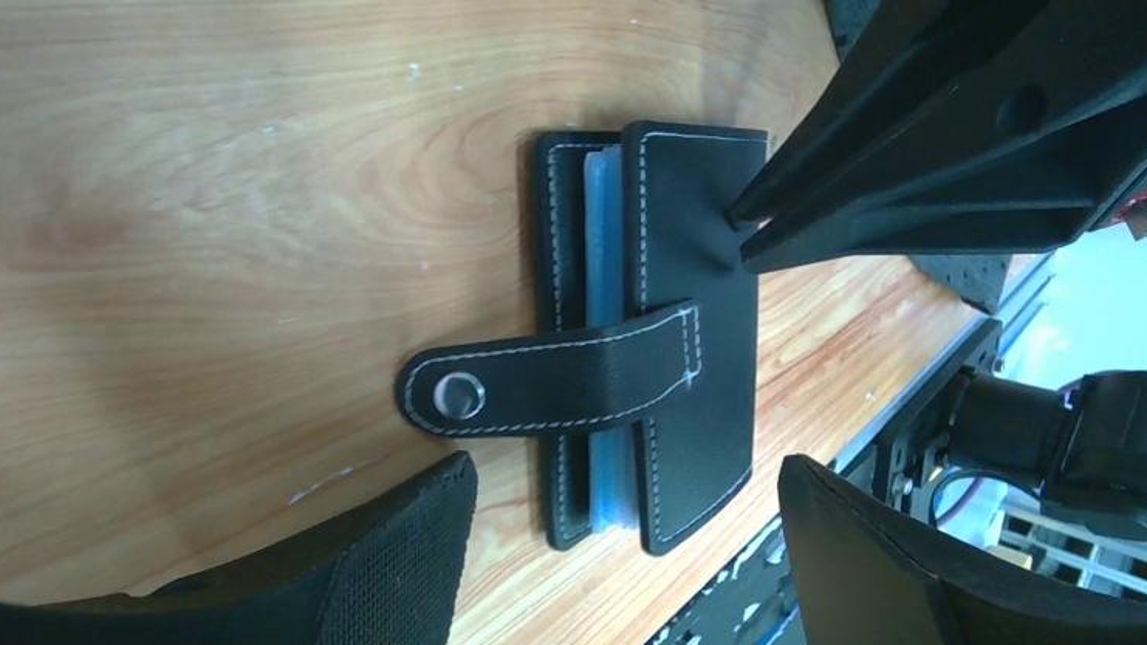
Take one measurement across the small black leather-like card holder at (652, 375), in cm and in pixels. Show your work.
Actual size ≈ 10.3 cm
Opposite edges: (568, 546), (586, 133)
Size in pixels = √((586 − 568)² + (546 − 133)²) = 413 px
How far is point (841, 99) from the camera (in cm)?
14.9
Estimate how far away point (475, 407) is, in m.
0.137
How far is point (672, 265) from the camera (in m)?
0.159
